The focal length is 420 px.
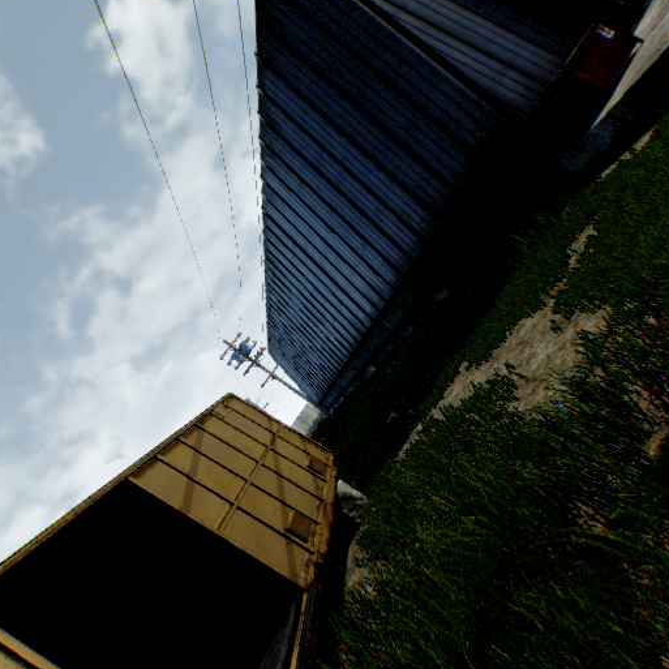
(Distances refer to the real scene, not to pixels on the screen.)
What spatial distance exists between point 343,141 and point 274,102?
4029 mm

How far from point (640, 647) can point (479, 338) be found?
291 inches

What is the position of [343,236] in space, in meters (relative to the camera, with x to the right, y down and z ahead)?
(0.36, -4.71, 20.01)

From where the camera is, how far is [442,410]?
9.02 meters

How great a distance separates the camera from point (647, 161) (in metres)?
6.17

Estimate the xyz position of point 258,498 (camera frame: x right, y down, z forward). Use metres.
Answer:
(-1.38, 2.92, 7.45)

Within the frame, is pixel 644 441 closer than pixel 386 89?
Yes

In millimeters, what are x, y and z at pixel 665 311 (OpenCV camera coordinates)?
(2907, -212, 3894)

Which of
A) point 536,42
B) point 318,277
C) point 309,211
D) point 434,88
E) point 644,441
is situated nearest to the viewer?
point 644,441

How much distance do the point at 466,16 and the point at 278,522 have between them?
45.7 ft

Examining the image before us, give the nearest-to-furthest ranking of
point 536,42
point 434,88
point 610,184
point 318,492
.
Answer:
point 610,184, point 318,492, point 434,88, point 536,42

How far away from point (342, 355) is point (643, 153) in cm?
2626

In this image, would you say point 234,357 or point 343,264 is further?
point 234,357

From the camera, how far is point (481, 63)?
11.3 meters

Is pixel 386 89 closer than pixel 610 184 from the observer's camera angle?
No

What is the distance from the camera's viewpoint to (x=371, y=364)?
28862 mm

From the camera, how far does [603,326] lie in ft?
15.5

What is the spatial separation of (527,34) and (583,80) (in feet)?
13.1

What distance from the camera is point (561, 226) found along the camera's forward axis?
29.0ft

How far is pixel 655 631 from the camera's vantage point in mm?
2251

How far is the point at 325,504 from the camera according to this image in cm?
853

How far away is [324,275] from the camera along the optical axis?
24.9 m

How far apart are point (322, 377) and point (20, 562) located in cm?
3761
